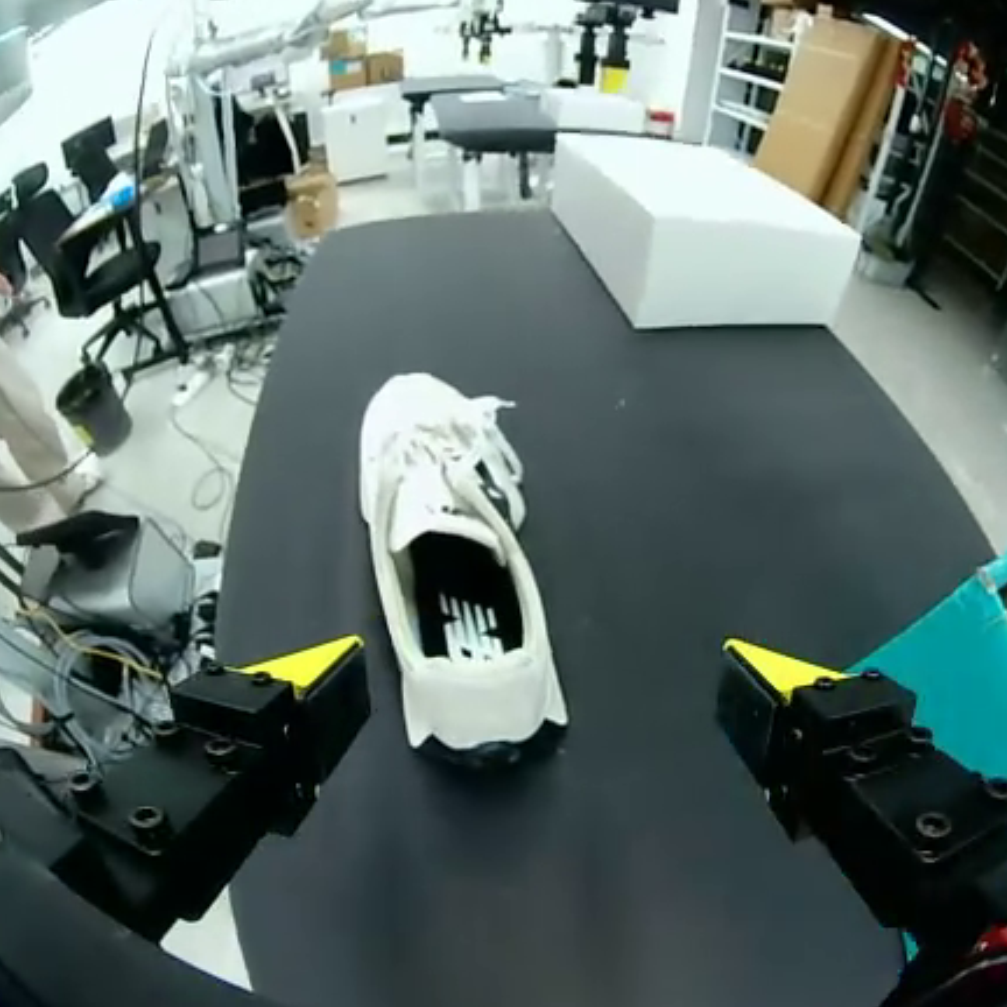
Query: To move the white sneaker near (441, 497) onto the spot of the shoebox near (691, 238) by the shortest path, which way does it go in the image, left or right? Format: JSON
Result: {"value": "right"}
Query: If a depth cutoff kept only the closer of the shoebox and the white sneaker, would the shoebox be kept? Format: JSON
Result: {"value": "no"}
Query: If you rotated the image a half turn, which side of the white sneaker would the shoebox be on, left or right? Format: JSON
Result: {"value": "left"}
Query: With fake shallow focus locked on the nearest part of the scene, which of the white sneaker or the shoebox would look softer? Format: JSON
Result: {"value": "the shoebox"}
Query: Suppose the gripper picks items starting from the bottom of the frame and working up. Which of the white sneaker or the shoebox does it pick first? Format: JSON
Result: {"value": "the white sneaker"}
